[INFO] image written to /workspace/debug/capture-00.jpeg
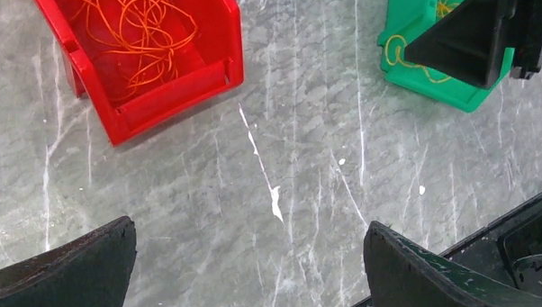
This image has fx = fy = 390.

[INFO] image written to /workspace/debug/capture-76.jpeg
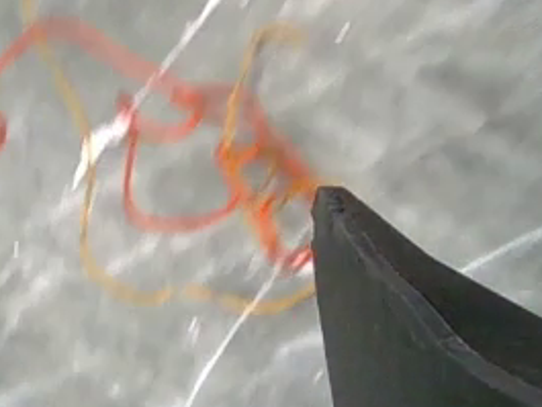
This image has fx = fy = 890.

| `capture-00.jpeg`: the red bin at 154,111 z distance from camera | 12 inches |
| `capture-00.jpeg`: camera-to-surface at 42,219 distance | 11 inches |
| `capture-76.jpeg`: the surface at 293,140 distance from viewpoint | 12 inches |
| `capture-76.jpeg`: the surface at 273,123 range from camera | 12 inches |
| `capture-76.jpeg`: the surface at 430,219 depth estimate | 12 inches |
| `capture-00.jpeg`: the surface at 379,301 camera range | 5 inches |
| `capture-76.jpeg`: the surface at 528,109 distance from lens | 12 inches |
